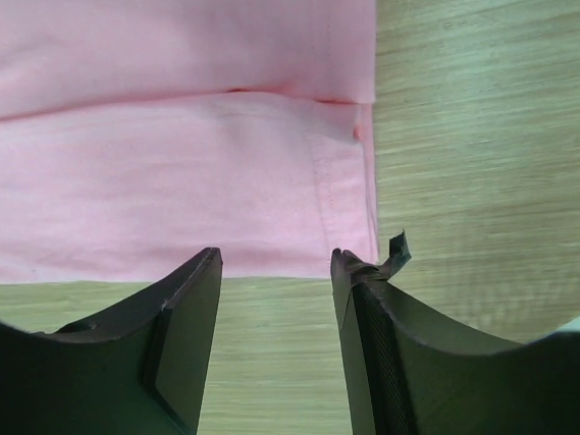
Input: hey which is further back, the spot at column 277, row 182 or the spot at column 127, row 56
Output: the spot at column 277, row 182
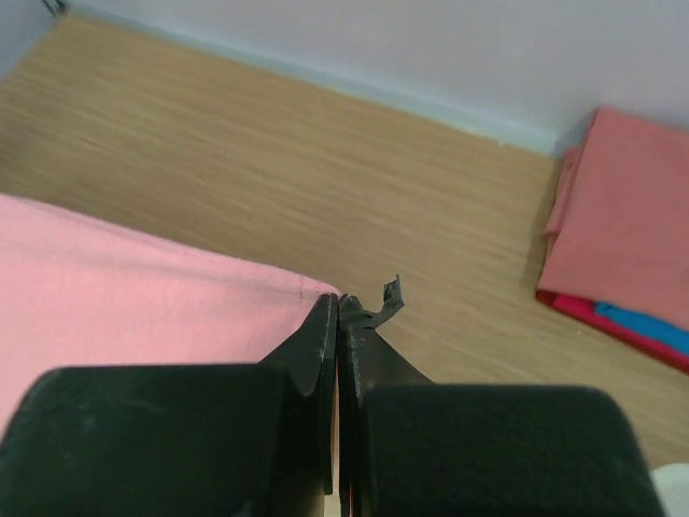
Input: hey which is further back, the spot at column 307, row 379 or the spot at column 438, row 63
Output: the spot at column 438, row 63
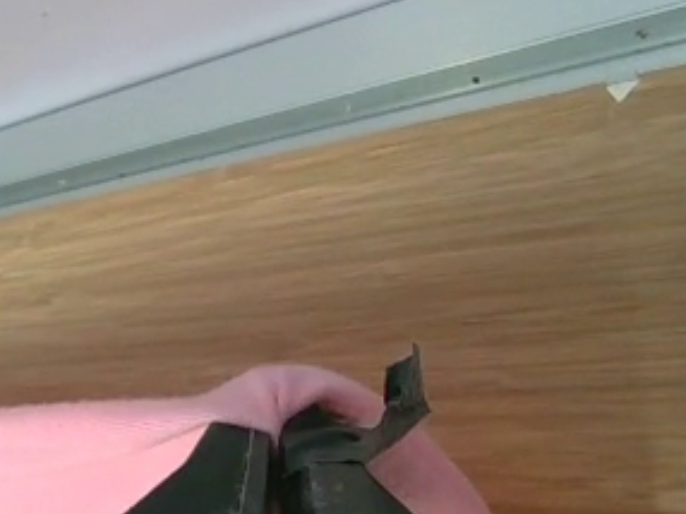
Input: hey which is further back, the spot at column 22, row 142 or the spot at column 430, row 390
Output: the spot at column 22, row 142
